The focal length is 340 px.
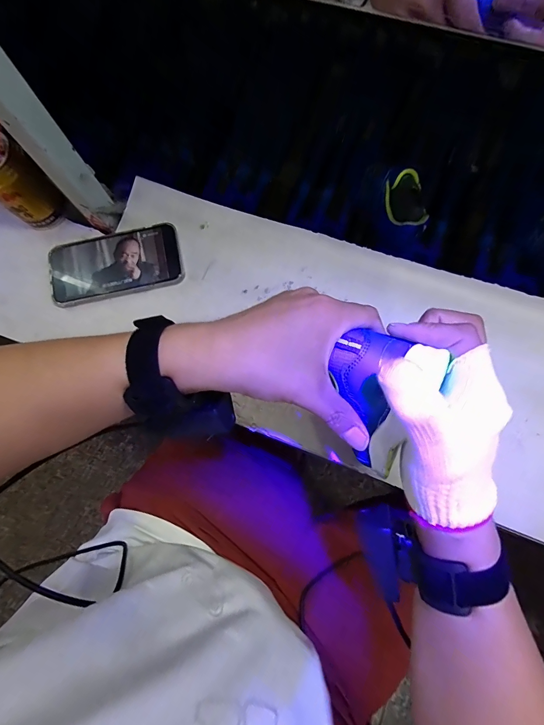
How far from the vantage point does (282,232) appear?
1.454ft

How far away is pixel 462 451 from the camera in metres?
0.21

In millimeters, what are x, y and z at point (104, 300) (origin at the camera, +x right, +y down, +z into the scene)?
(-207, -76, 423)

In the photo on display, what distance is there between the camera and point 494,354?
1.258 ft

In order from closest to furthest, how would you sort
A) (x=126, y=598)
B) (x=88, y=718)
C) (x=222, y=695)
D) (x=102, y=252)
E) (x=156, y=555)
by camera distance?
(x=88, y=718) < (x=222, y=695) < (x=126, y=598) < (x=156, y=555) < (x=102, y=252)

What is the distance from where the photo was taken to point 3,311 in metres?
0.43

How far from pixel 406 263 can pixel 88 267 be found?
391 millimetres

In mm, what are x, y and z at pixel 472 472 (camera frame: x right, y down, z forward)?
(124, 68, 212)

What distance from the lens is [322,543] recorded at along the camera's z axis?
0.47 m

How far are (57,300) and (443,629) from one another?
1.642 feet

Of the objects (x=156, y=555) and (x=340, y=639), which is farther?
(x=340, y=639)

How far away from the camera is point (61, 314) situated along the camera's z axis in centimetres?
43.3

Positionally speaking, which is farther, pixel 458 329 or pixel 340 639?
pixel 340 639

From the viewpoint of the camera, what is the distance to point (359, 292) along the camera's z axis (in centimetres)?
42.1

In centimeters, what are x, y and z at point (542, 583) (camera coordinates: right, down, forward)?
(74.7, 61.1, 94.4)

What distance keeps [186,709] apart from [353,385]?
0.761ft

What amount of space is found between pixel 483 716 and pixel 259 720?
151 mm

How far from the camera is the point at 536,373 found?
378mm

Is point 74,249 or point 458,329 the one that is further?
point 74,249

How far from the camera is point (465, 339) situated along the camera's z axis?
217 millimetres

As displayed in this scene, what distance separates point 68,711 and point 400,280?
452 mm

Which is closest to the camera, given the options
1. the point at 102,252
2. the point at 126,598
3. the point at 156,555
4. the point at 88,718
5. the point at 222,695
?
the point at 88,718

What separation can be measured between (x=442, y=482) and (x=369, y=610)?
0.35 meters
